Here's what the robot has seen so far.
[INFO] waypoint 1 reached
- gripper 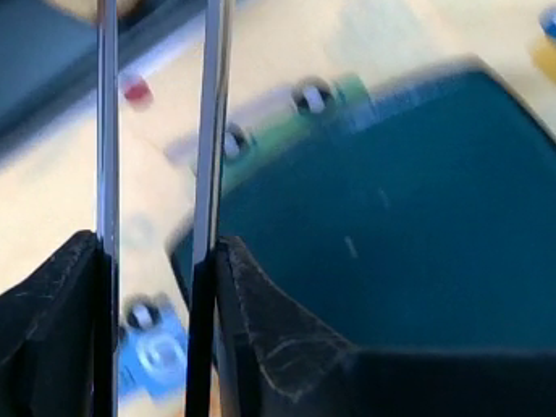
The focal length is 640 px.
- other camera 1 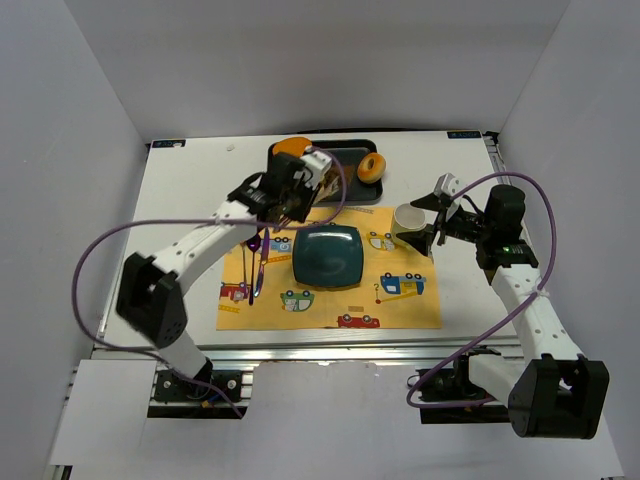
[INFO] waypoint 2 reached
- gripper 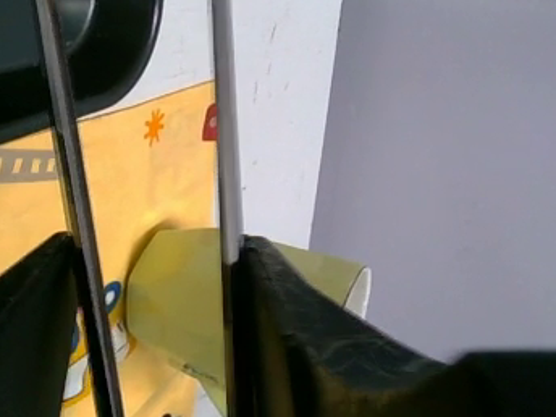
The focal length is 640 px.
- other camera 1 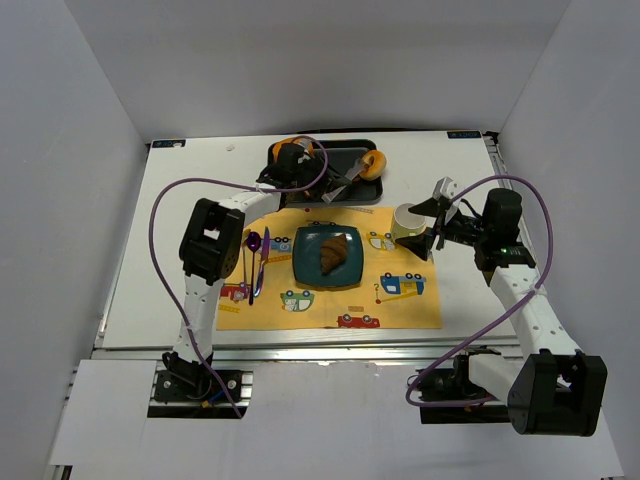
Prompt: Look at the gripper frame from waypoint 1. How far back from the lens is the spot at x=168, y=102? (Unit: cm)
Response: 31.4

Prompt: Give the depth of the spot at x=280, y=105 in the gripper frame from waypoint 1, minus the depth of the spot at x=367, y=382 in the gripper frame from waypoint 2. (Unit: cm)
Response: 24.8

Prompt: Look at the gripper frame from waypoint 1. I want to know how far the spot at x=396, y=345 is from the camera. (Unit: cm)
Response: 30.9

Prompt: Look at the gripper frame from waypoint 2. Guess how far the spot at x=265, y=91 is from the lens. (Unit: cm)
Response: 44.8

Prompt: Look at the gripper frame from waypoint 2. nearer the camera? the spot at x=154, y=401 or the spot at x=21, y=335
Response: spot at x=21, y=335

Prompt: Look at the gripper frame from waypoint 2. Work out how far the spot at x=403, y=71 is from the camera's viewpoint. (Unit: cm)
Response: 64.1

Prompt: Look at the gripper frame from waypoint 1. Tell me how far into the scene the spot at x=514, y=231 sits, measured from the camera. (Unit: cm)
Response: 30.5

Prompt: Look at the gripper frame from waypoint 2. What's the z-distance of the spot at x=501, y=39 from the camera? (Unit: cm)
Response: 60.3

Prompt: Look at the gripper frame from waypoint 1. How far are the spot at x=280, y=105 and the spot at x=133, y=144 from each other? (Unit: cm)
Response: 7.6

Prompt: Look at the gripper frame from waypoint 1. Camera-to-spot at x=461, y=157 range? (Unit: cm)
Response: 30.0

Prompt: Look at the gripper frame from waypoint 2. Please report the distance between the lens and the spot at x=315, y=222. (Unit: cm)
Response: 72.4

